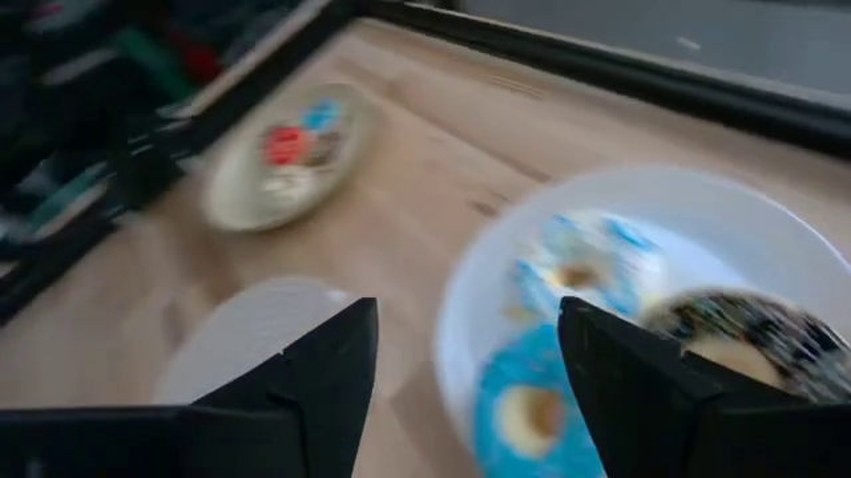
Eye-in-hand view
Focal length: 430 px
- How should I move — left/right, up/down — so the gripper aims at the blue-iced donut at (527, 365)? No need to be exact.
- Right by 3 centimeters, then down by 7 centimeters
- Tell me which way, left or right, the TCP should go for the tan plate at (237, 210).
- Left
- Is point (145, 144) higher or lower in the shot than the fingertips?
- Higher
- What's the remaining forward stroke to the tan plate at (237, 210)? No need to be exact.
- 32 centimeters
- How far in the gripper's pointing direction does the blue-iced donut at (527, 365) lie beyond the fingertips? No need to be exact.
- 7 centimeters
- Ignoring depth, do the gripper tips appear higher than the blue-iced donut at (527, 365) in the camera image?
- Yes
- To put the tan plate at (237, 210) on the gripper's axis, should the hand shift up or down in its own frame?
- Down
